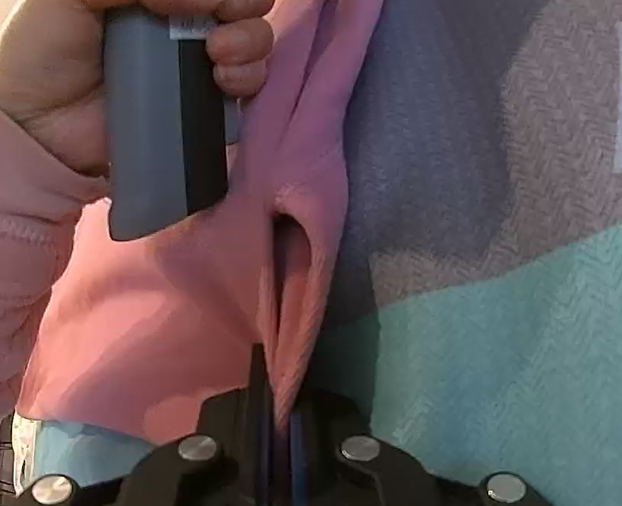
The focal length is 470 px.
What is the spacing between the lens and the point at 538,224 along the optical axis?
8.4cm

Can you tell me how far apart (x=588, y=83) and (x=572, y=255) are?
38 millimetres

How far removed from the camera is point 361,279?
11.7 centimetres

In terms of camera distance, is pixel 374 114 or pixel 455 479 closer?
pixel 455 479

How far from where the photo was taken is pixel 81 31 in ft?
0.381

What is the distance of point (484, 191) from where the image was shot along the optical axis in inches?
3.81

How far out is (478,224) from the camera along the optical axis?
9.5 cm

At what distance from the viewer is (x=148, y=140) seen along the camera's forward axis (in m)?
0.126

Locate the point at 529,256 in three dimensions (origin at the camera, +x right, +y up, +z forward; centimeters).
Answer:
(4.2, -0.1, 8.3)

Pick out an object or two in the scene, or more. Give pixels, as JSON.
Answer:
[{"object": "pink garment", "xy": [154, 334]}]

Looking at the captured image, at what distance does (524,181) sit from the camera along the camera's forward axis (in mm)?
89

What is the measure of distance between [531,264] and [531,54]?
0.172ft

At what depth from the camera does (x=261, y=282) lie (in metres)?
0.123

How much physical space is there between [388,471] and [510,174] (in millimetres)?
64

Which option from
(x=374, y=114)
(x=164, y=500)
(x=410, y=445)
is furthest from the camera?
(x=374, y=114)

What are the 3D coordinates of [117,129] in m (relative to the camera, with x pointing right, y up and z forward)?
(-0.057, 0.036, 0.126)

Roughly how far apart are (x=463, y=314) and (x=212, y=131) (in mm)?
91

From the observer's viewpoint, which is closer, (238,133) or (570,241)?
(570,241)
